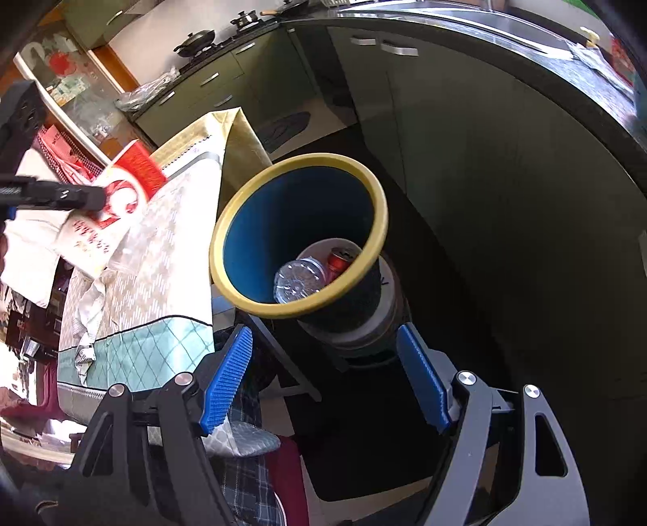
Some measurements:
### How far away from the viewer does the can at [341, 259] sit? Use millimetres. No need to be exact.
391 mm

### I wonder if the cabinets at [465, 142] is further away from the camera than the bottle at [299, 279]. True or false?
True

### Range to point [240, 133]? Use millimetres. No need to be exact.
478 mm

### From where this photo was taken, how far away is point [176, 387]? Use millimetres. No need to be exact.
65 mm

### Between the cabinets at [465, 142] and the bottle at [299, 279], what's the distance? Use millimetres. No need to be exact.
401 mm

